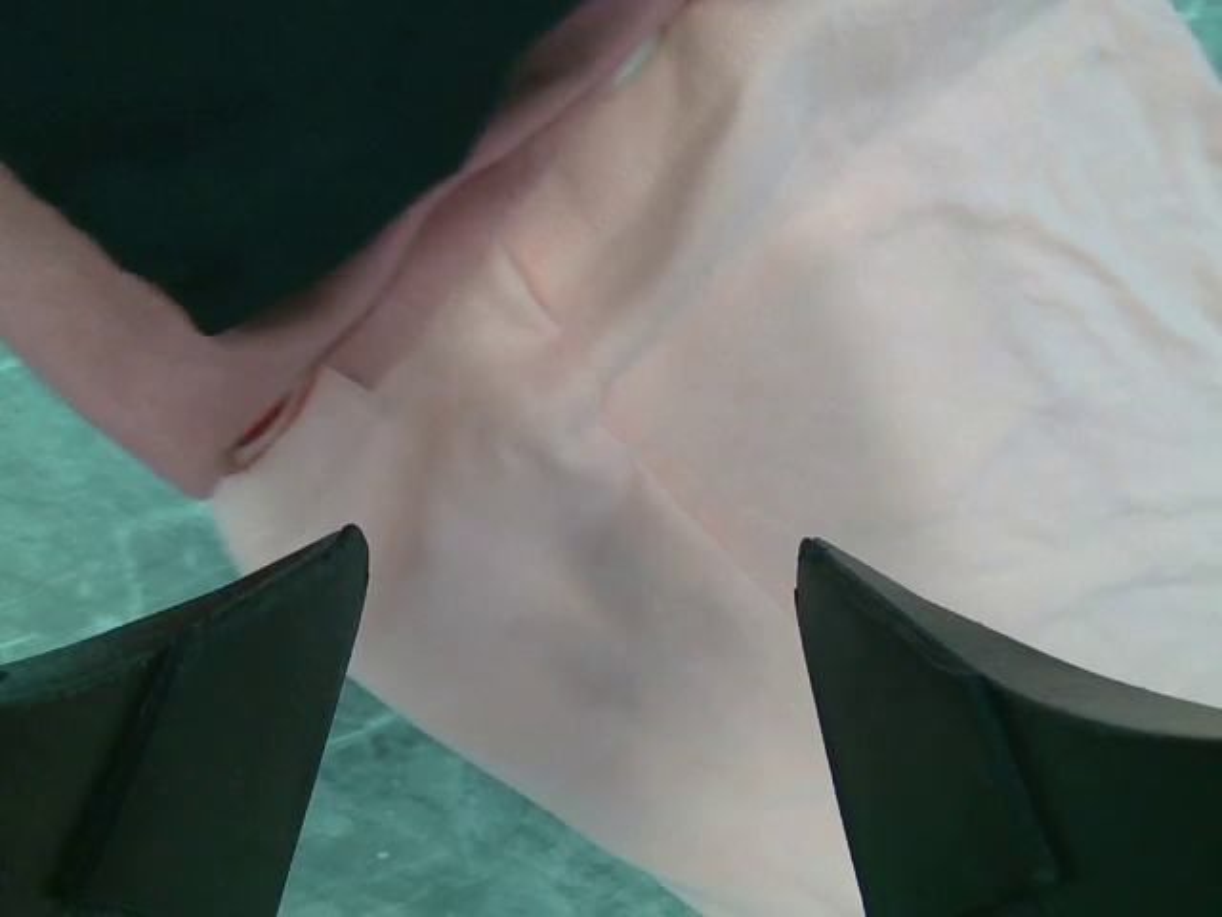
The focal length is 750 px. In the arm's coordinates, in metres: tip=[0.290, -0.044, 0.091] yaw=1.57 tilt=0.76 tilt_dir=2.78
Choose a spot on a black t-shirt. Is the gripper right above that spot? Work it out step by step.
Black t-shirt: at (231, 144)
Going straight down, the gripper lands at: (504, 473)
Error right in the picture: about -0.056 m
Error up in the picture: about 0.069 m
Picture right, in the arm's axes = (cos(yaw), sin(yaw)) = (cos(1.57), sin(1.57)) = (0.001, 1.000)
Picture up, in the arm's axes = (-sin(yaw), cos(yaw)) = (-1.000, 0.001)
Move = error right * picture right + error up * picture up = -0.056 * (0.001, 1.000) + 0.069 * (-1.000, 0.001) = (-0.069, -0.056) m
Goal = tip + move = (0.290, -0.044) + (-0.069, -0.056) = (0.221, -0.100) m
Length of the move = sqrt((-0.069)^2 + (-0.056)^2) = 0.089 m
Lined up (within 0.02 m)? 0.089 >= 0.02, so no
